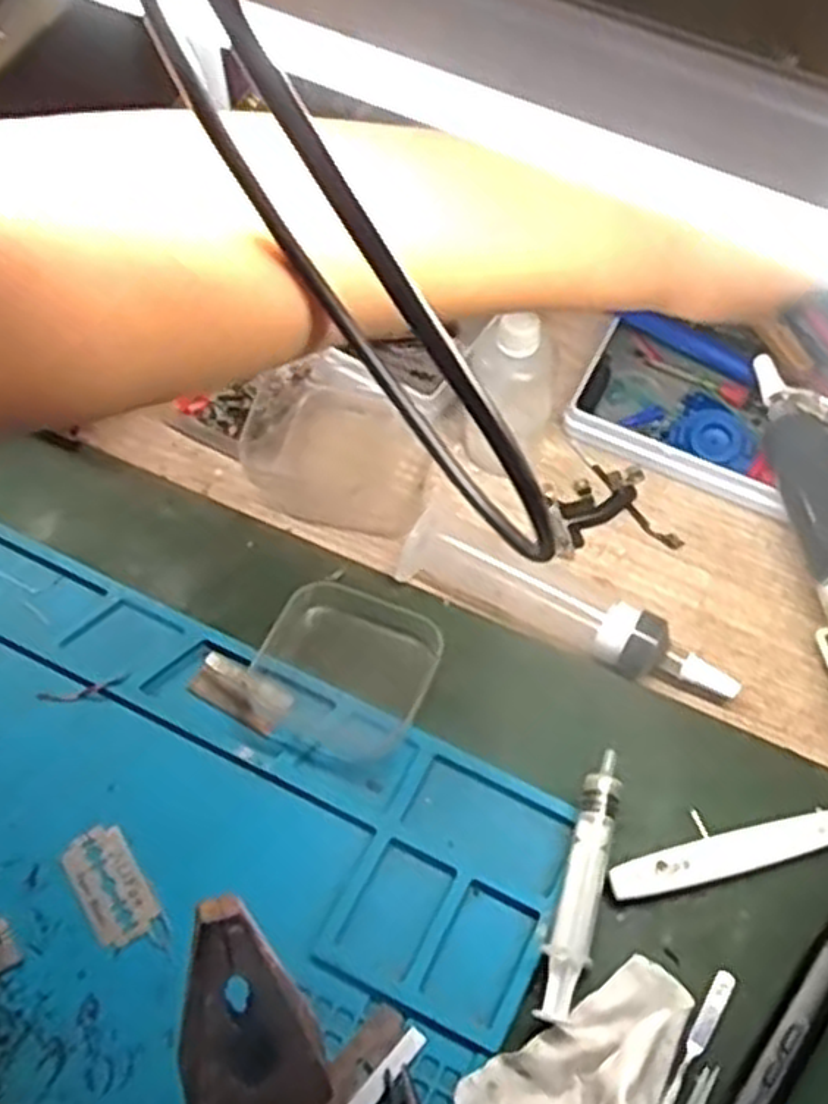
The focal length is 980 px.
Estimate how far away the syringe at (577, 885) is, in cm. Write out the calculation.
Endpoints: (603, 753), (554, 1024)
Real size ~ 9.4 cm
Apparent size = sqrt((603 - 554)**2 + (1024 - 753)**2) = 275 px
Depth = focal length * real size / apparent size = 980 * 9.4 / 275 = 33.5 cm
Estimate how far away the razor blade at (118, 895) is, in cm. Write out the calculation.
Endpoints: (97, 825), (159, 941)
Real size ~ 4.6 cm
Apparent size = sqrt((159 - 97)**2 + (941 - 825)**2) = 132 px
Depth = focal length * real size / apparent size = 980 * 4.6 / 132 = 34.2 cm
